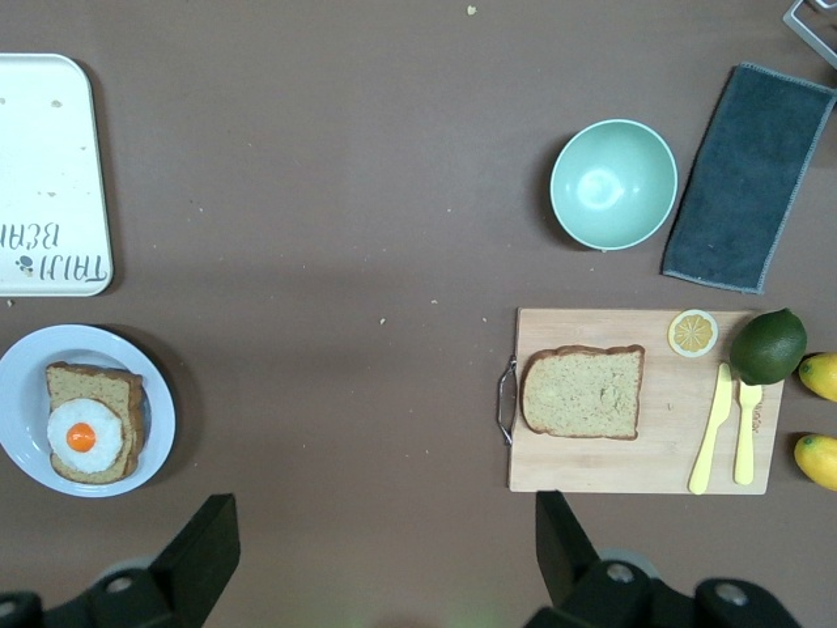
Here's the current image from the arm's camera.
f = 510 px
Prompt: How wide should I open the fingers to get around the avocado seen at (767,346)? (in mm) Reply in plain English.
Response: The estimated width of the avocado seen at (767,346) is 87 millimeters.

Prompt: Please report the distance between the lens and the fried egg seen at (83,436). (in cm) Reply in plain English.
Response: Relative to the camera, the fried egg seen at (83,436) sits at a depth of 58.7 centimeters.

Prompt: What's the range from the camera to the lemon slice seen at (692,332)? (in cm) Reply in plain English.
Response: The distance from the camera to the lemon slice seen at (692,332) is 59.8 centimeters.

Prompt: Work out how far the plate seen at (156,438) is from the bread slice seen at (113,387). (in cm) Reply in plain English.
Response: The straight-line distance between the plate seen at (156,438) and the bread slice seen at (113,387) is 8.0 centimeters.

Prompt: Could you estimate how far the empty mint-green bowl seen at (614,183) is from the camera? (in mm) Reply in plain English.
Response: Measured from the camera, the empty mint-green bowl seen at (614,183) is 570 millimeters away.

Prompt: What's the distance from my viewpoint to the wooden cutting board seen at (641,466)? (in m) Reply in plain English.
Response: The wooden cutting board seen at (641,466) has a depth from the camera of 0.636 meters.

